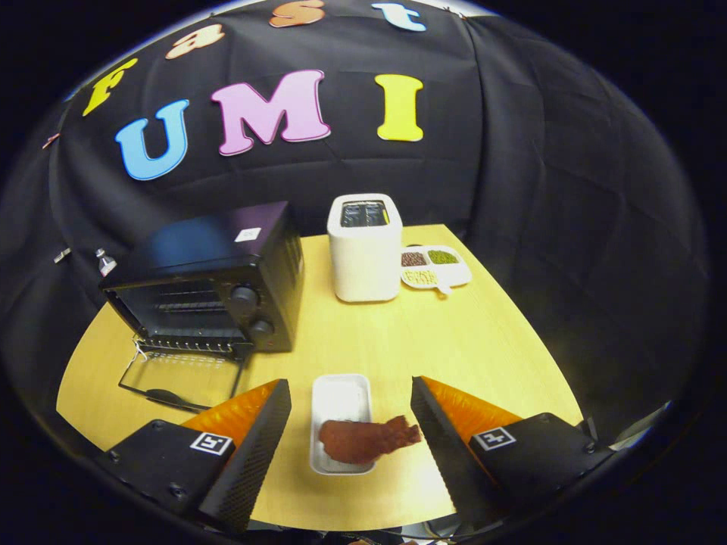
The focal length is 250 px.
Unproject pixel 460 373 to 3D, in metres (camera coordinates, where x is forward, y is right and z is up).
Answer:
(0.304, 0.139, -0.161)

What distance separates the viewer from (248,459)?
0.181ft

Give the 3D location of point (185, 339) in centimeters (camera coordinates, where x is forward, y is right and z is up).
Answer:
(32.8, -30.0, -12.8)

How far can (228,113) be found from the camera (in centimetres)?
51.2

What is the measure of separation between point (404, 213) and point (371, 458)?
836mm

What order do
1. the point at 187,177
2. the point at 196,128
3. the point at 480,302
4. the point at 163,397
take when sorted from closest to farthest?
the point at 163,397, the point at 480,302, the point at 196,128, the point at 187,177

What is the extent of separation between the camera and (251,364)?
1.080ft

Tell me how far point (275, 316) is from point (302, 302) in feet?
0.45

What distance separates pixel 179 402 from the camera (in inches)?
9.33

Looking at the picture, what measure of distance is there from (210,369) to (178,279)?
178 mm

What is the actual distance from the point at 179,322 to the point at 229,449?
0.44 m

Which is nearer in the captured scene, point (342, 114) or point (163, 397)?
point (163, 397)

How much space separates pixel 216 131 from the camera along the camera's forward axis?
539 millimetres

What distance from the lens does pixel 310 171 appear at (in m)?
0.70

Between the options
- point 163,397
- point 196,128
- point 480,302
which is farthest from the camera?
point 196,128

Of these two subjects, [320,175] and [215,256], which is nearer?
[215,256]

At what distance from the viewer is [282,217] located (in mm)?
380

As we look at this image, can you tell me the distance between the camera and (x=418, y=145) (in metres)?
0.72

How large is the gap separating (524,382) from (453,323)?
169mm

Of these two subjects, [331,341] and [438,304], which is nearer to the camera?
[331,341]

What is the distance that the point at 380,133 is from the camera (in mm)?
669

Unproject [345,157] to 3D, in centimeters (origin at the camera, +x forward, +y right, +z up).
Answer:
(69.7, -4.9, 41.5)

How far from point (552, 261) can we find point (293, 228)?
2.719 ft
